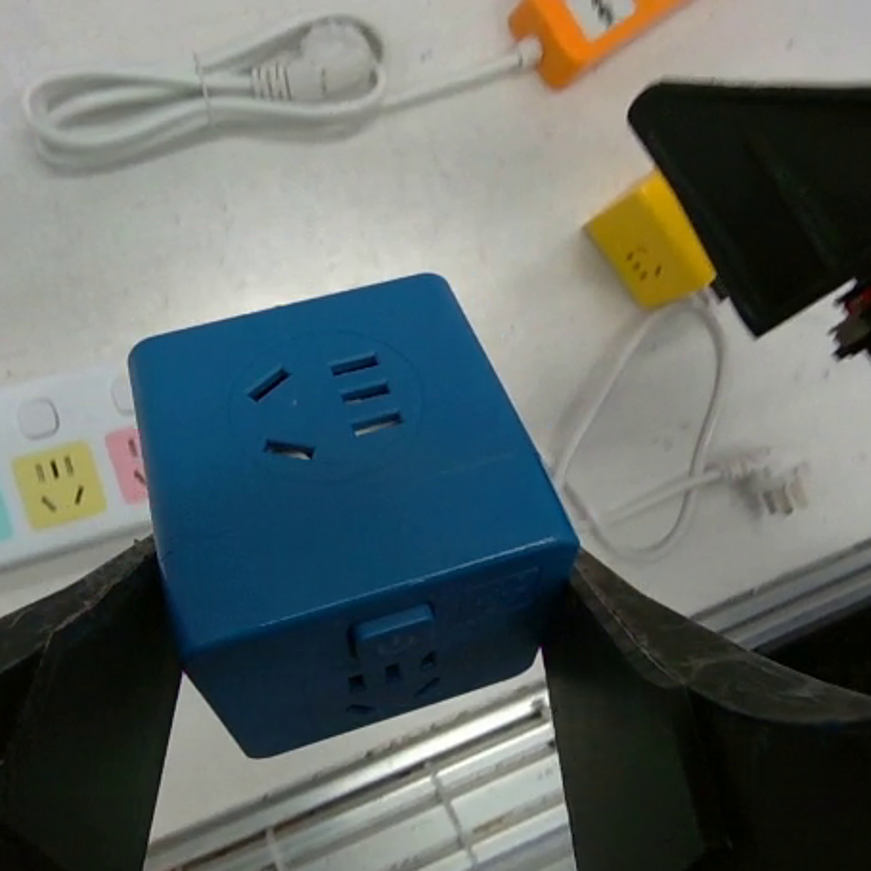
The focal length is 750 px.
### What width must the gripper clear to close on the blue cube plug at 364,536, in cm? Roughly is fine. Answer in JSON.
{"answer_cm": 6}

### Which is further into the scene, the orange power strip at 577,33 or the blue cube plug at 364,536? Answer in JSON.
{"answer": "orange power strip"}

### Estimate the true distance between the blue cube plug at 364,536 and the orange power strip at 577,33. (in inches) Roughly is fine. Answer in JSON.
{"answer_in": 15}

